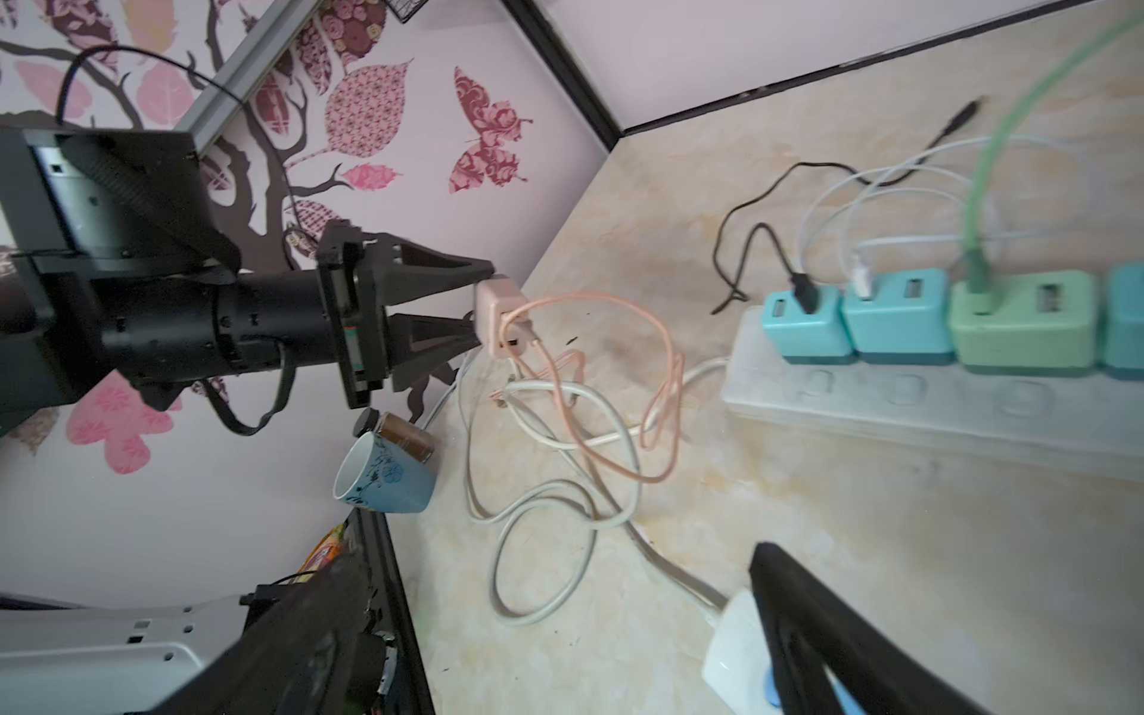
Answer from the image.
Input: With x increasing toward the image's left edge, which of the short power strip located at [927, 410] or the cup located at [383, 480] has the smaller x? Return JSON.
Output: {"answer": "the short power strip"}
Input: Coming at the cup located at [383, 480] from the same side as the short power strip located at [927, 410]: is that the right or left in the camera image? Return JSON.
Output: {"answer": "right"}
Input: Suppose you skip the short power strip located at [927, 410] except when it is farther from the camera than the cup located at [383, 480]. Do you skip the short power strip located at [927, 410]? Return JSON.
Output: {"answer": "yes"}
